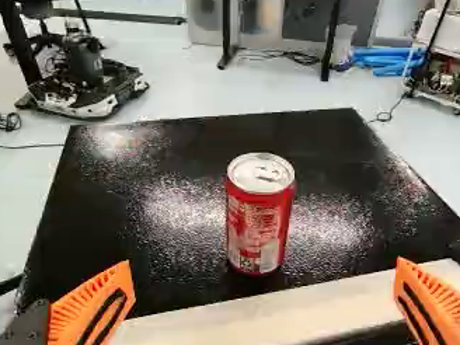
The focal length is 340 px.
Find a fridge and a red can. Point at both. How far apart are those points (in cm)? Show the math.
Fridge: pixel (131, 188), depth ~ 40.0 cm
Red can: pixel (258, 223), depth ~ 26.9 cm
Gap across the image ~ 15.7 cm
Depth gap = 40.0 - 26.9 = 13.1 cm
Distance = sqrt(gap across the image**2 + depth gap**2) = sqrt(15.7**2 + 13.1**2) = 20.4 cm
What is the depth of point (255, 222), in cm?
26.8
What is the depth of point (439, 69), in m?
2.509
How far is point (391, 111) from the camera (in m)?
2.495
